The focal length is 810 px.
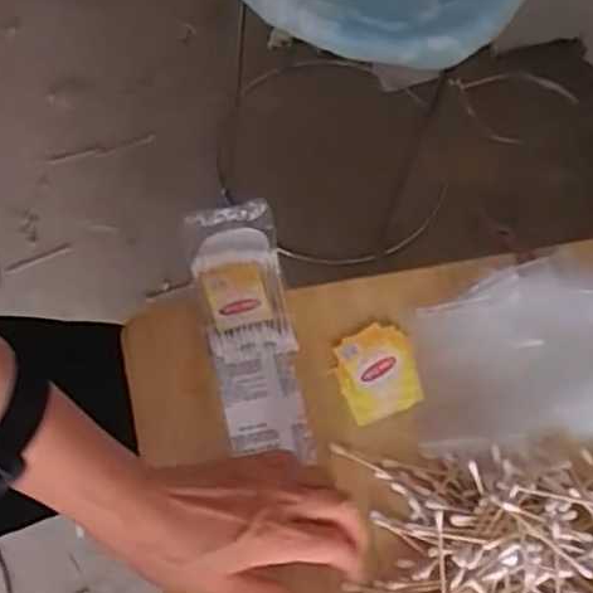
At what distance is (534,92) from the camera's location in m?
1.206

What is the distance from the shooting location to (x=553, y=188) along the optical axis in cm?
117.7

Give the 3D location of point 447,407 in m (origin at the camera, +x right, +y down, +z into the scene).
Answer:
(0.100, 0.074, 0.541)

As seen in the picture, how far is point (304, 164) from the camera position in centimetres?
118.6

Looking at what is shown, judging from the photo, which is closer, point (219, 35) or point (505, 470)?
point (505, 470)

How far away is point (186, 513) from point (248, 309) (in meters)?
0.173

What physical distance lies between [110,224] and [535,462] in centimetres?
73.9

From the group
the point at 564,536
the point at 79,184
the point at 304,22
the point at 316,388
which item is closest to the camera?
the point at 564,536

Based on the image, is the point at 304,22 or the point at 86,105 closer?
the point at 304,22

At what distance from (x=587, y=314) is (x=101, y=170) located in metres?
0.787

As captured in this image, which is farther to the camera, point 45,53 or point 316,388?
point 45,53

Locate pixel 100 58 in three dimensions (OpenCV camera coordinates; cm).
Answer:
(-29.3, -35.4, 121.5)

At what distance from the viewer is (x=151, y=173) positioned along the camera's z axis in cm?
115.8

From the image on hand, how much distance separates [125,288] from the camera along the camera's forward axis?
3.470 feet

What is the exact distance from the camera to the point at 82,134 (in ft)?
3.844

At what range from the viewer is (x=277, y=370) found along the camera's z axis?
1.787ft

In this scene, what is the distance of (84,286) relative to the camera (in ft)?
3.470

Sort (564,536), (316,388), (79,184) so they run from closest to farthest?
(564,536) < (316,388) < (79,184)

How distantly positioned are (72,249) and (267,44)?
436mm

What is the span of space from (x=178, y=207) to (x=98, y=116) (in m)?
0.194

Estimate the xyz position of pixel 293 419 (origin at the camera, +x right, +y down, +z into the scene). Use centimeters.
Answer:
(-0.2, 8.2, 53.6)

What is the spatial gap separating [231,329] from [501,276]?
0.189 metres

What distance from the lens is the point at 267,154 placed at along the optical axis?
117.8 centimetres
